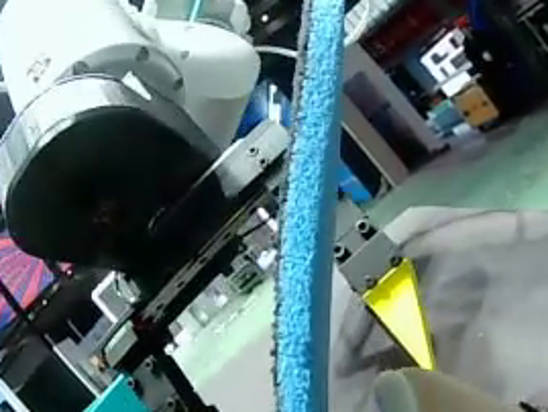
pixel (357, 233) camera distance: 149 mm.
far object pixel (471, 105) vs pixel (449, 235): Pixel (471, 105).
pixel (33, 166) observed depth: 121 mm.
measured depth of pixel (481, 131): 4998 mm.
